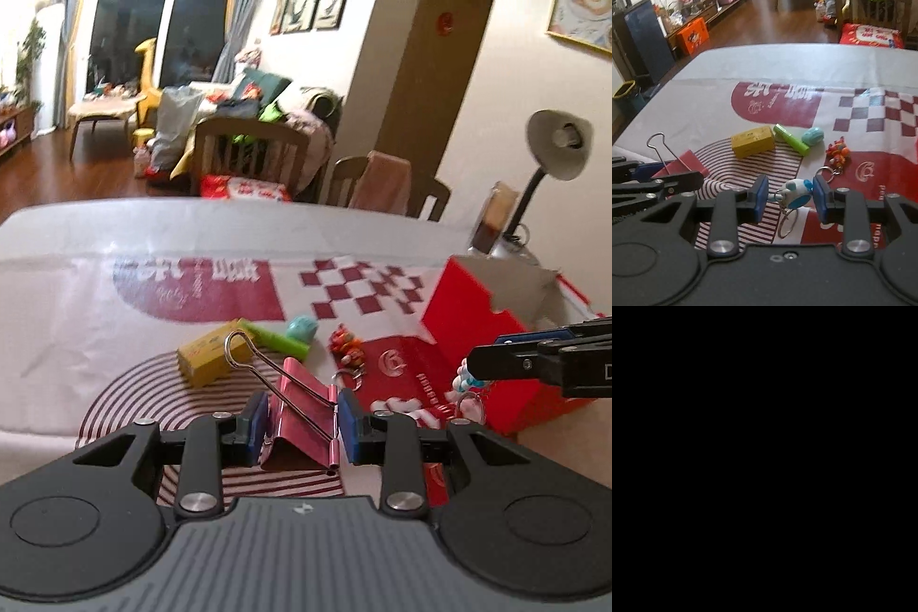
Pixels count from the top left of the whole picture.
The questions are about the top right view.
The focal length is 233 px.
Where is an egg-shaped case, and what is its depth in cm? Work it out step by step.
Location: (812, 136)
Opposite edges: (803, 142), (822, 129)
Size in pixels = √((822 - 803)² + (142 - 129)²) = 23 px
Actual size ≈ 3.7 cm
Distance = focal length · actual size / size in pixels = 233 · 3.7 / 23 = 37.5 cm
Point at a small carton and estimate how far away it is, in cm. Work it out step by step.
Location: (753, 145)
Opposite edges: (732, 147), (774, 137)
Size in pixels = √((774 - 732)² + (147 - 137)²) = 43 px
Actual size ≈ 7.2 cm
Distance = focal length · actual size / size in pixels = 233 · 7.2 / 43 = 39.0 cm
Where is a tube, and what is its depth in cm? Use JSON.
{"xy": [790, 143], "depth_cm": 38.7}
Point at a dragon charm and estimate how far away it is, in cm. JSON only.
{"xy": [837, 152], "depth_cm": 36.2}
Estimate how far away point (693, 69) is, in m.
0.662
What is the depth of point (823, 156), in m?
0.374
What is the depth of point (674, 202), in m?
0.079
